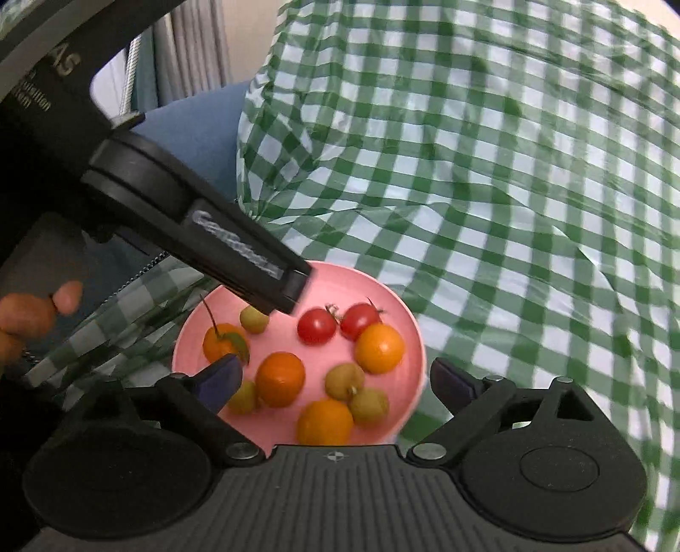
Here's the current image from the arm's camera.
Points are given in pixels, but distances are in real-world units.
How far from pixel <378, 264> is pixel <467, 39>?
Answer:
40.6 centimeters
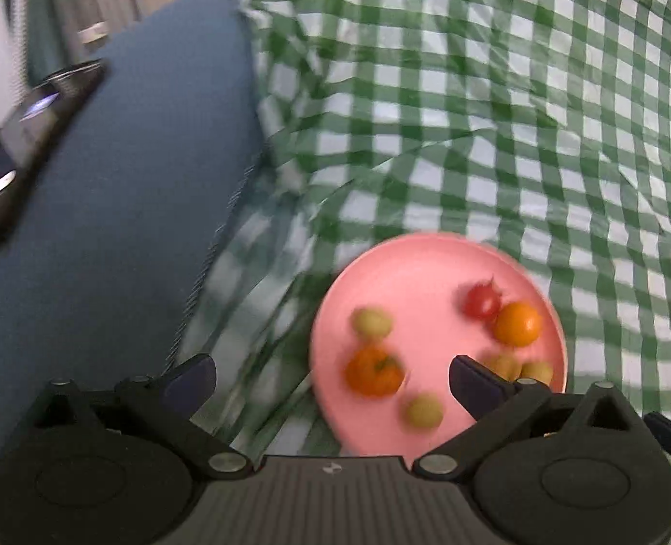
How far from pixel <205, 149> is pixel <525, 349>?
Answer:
28.8 centimeters
